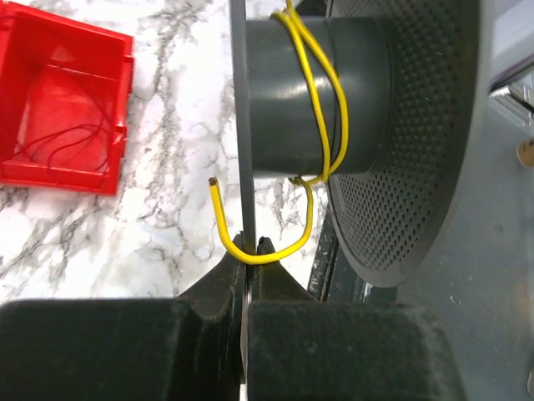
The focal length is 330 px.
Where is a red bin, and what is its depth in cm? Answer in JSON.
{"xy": [68, 70], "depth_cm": 40.4}
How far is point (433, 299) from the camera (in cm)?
55.6
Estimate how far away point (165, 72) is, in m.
0.468
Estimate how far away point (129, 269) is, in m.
0.377
